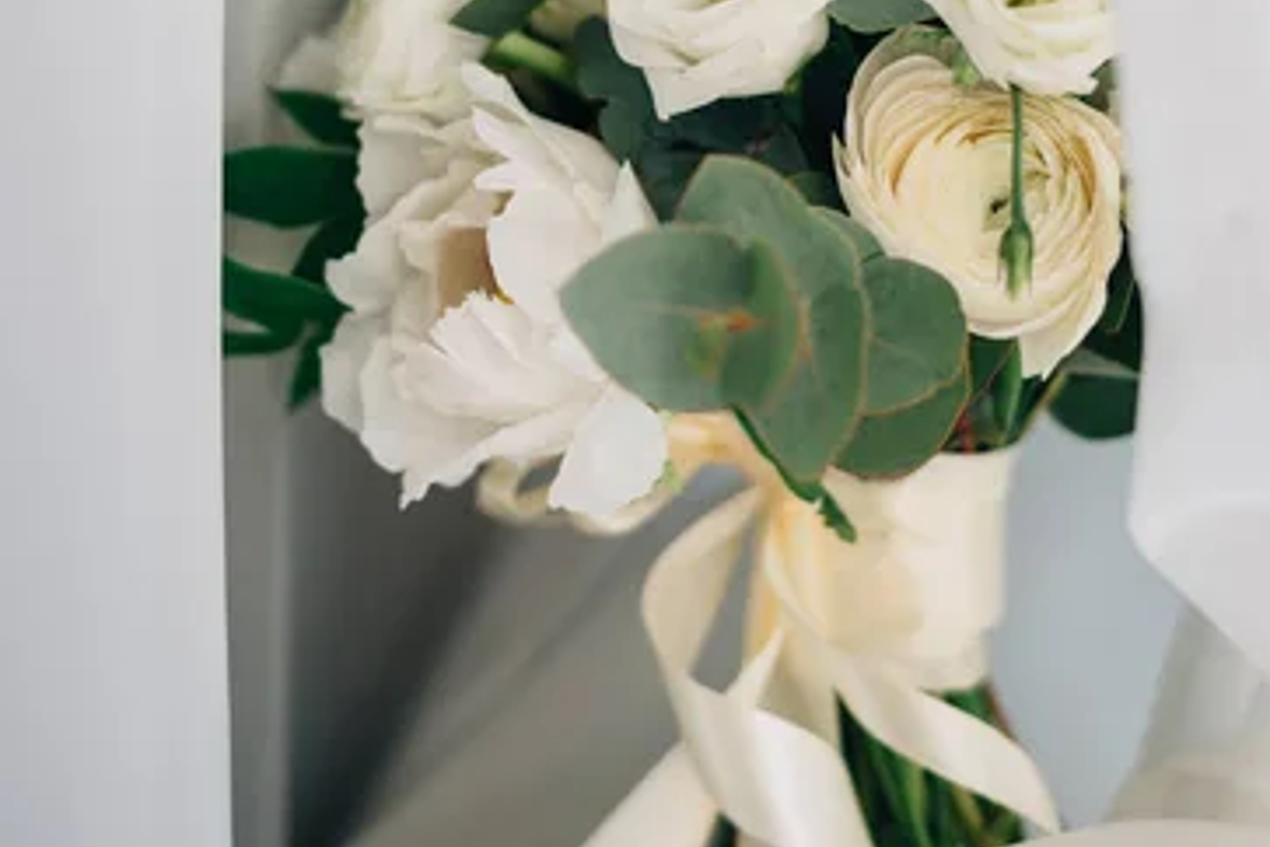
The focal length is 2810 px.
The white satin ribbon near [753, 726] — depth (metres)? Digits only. 0.758
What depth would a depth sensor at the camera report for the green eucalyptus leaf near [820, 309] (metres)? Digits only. 0.605
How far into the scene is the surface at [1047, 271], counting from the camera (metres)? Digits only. 0.665
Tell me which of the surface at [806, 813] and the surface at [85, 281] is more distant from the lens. surface at [806, 813]
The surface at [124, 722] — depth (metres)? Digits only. 0.676
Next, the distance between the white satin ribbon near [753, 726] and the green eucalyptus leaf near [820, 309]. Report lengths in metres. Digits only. 0.194
